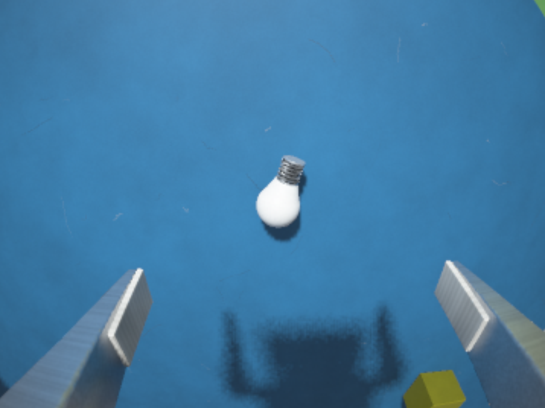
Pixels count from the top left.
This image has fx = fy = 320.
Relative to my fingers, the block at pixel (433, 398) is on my right.
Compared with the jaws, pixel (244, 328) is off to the left.
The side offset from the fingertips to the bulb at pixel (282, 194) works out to 0.2 cm left.
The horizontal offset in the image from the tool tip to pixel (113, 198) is 10.0 cm left.
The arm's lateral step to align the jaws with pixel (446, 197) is 10.1 cm right.
